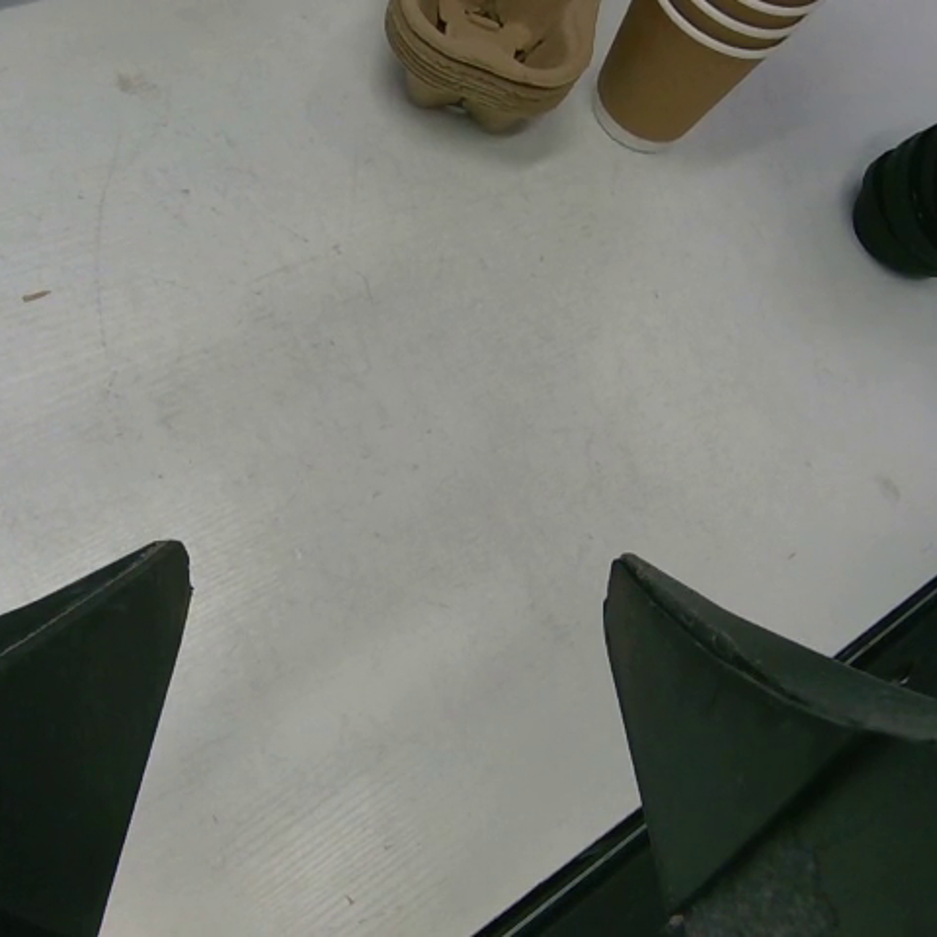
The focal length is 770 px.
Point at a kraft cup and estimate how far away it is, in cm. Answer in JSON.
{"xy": [668, 69], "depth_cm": 41.3}
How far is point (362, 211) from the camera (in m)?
0.409
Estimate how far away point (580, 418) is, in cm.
41.0
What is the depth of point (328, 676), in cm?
34.3
